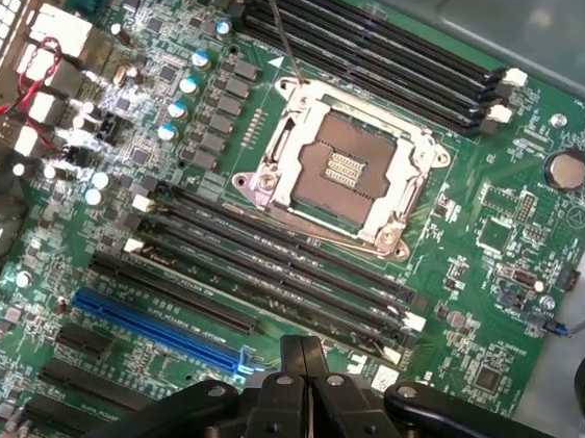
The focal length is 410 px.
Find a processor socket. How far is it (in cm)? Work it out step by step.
Location: (344, 157)
Edges: (270, 139), (414, 203)
Size in pixels = √((414 − 270)² + (203 − 139)²) = 158 px
True size ≈ 8.3 cm
Distance from the camera = focal length × true size / size in pixels = 410 × 8.3 / 158 = 21.5 cm
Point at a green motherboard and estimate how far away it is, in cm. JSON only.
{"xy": [496, 237], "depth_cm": 22.5}
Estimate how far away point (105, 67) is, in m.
0.215
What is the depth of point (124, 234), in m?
0.216
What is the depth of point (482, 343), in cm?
22.5
